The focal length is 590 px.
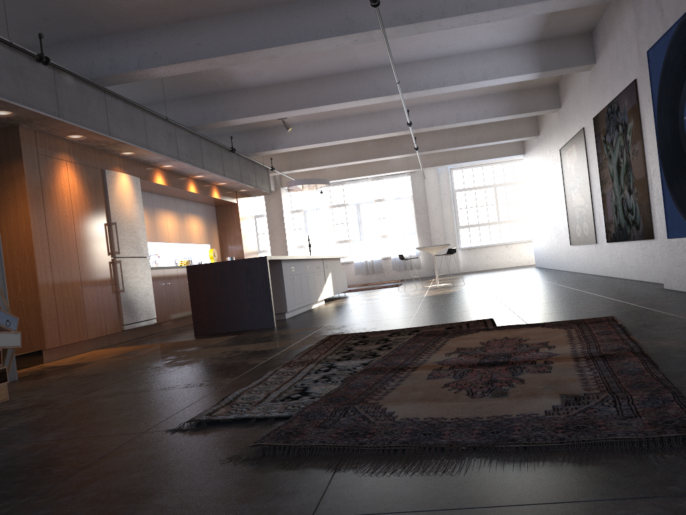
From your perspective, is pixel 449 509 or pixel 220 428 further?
pixel 220 428

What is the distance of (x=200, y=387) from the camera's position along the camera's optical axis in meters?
4.00

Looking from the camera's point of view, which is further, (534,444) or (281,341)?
(281,341)

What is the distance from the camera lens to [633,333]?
412 cm

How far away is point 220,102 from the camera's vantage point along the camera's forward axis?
1037cm

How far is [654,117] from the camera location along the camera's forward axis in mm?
6656

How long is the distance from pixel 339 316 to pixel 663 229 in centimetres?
426

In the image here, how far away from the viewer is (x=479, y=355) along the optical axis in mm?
3827

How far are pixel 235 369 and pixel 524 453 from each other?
3.04 m

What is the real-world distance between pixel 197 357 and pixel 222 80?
576 cm

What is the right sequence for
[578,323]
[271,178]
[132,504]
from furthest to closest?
1. [271,178]
2. [578,323]
3. [132,504]

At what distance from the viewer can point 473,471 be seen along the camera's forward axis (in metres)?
1.88

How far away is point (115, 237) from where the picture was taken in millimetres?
8348

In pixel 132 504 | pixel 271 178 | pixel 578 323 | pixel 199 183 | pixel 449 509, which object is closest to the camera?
pixel 449 509

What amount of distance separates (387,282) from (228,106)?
34.4 feet

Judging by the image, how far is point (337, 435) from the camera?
2355 mm

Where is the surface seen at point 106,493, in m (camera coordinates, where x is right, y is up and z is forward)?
(-0.92, -0.78, 2.09)

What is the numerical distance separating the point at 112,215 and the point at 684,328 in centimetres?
727

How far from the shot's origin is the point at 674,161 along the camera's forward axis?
6.26 m

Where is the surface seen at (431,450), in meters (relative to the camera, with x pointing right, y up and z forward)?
(0.23, -0.65, 2.14)

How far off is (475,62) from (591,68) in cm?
190

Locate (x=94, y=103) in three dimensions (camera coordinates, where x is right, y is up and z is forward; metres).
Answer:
(-3.41, 2.08, 7.40)

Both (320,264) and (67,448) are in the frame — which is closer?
(67,448)
